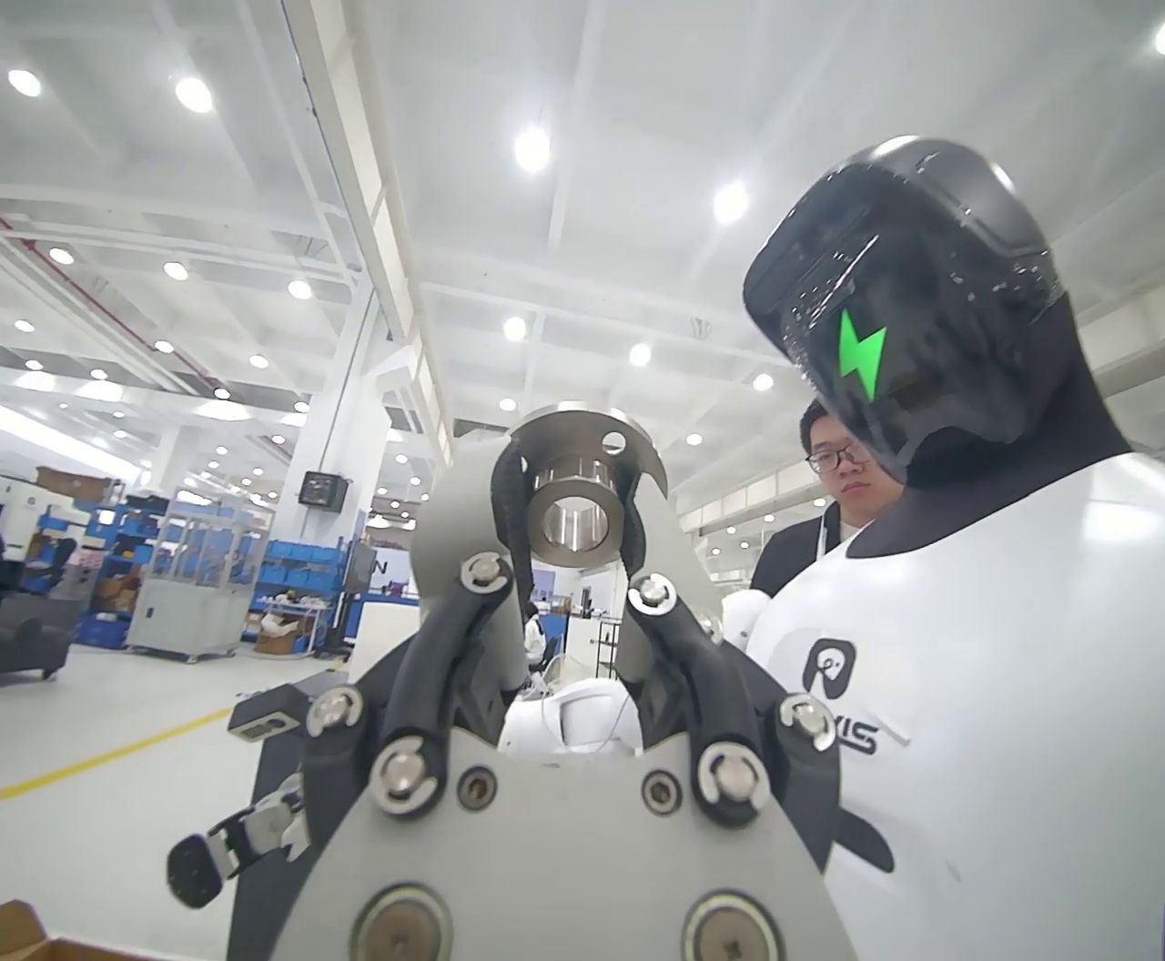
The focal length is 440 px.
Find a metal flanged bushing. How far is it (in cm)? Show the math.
Location: (584, 455)
Endpoints: (579, 402), (607, 562)
Size in the image = sqrt((607 - 579)^2 + (562 - 402)^2) = 162 px
Actual size ≈ 4.9 cm
Distance from the camera = focal length * actual size / size in the image = 440 * 4.9 / 162 = 13.3 cm
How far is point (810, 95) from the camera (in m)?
3.393
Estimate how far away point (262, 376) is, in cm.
710.8
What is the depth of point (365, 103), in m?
3.806
